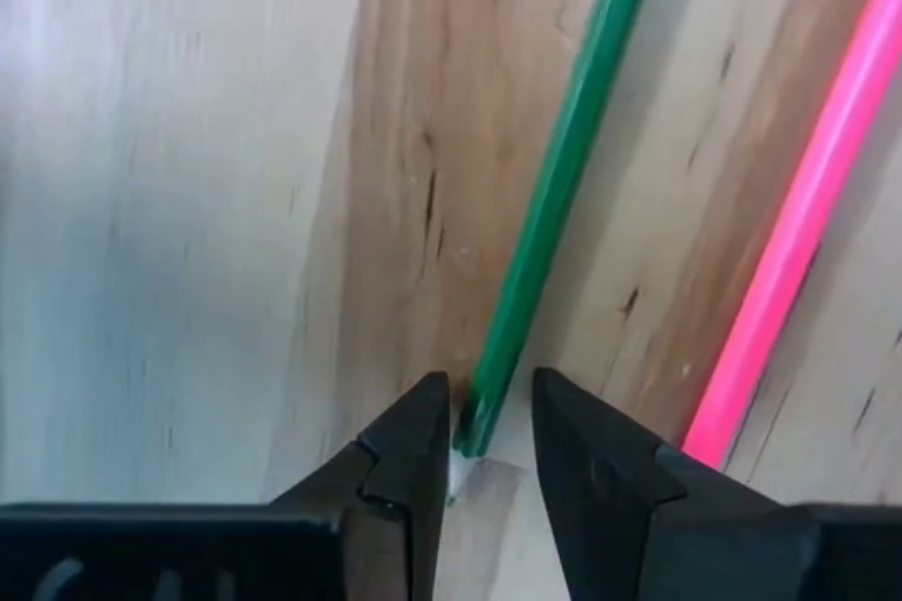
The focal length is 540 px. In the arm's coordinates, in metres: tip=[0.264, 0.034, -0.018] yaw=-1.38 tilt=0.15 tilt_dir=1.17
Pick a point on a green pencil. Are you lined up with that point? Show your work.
Green pencil: at (552, 192)
Going straight down, the gripper lands at: (499, 399)
Error right in the picture: about 0.008 m
Error up in the picture: about 0.041 m
Picture right, in the arm's axes = (cos(yaw), sin(yaw)) = (cos(-1.38), sin(-1.38)) = (0.190, -0.982)
Picture up, in the arm's axes = (-sin(yaw), cos(yaw)) = (0.982, 0.190)
Move = error right * picture right + error up * picture up = 0.008 * (0.190, -0.982) + 0.041 * (0.982, 0.190) = (0.042, 0.000) m
Goal = tip + move = (0.264, 0.034) + (0.042, 0.000) = (0.306, 0.034) m
Distance to move = sqrt(0.042^2 + 0.000^2) = 0.042 m
Lined up (within 0.02 m)? 0.042 >= 0.02, so no
